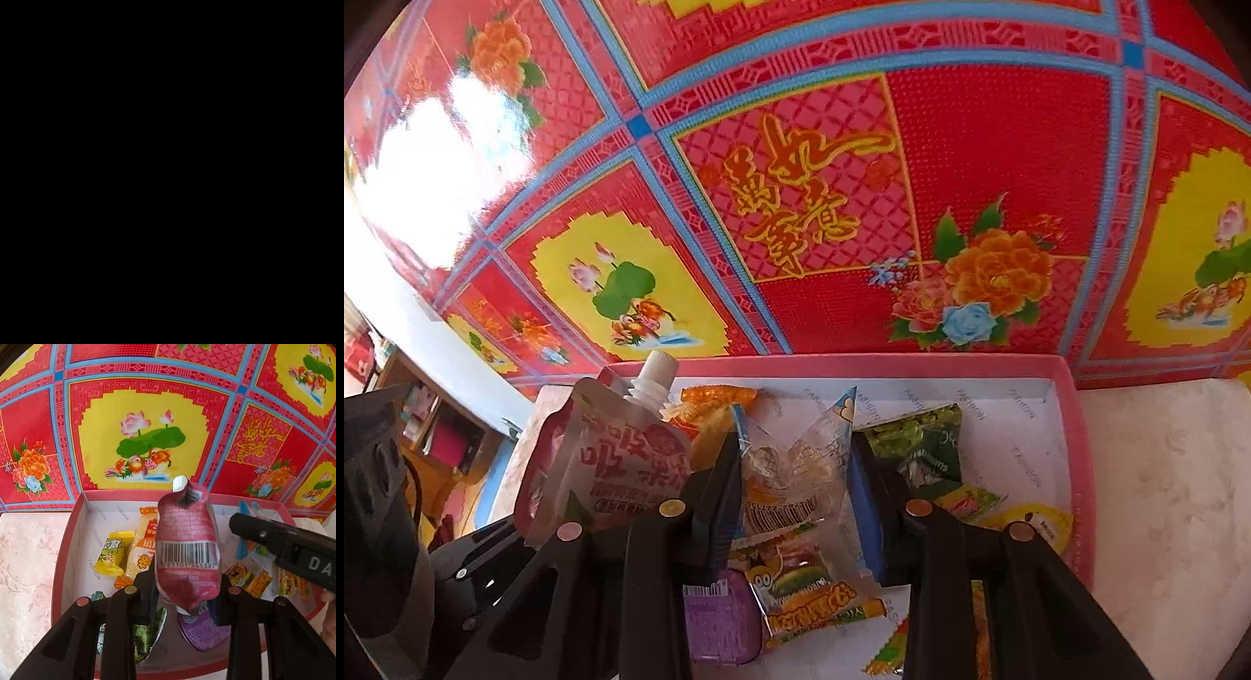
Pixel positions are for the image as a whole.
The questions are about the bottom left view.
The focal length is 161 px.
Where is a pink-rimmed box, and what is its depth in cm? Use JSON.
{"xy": [63, 549], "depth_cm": 11.6}
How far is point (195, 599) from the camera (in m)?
0.075
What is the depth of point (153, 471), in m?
0.165
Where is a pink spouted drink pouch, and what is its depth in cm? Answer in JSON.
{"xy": [187, 549], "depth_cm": 8.0}
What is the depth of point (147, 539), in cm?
15.2
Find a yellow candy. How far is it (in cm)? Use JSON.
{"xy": [112, 554], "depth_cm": 13.5}
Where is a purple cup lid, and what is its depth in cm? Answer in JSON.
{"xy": [202, 630], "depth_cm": 11.5}
